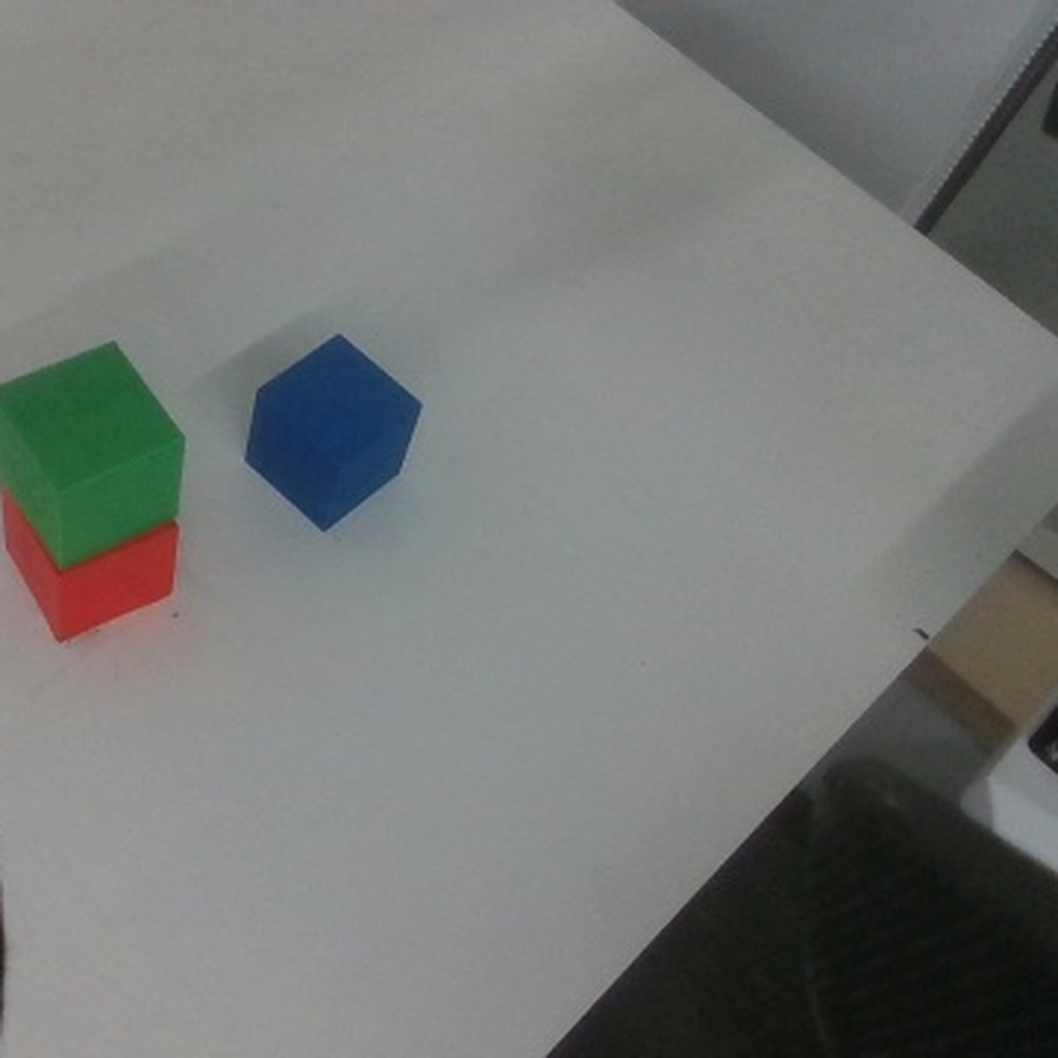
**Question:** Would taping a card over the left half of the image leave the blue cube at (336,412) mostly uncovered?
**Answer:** No.

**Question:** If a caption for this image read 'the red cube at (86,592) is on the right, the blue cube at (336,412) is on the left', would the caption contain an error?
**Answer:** Yes.

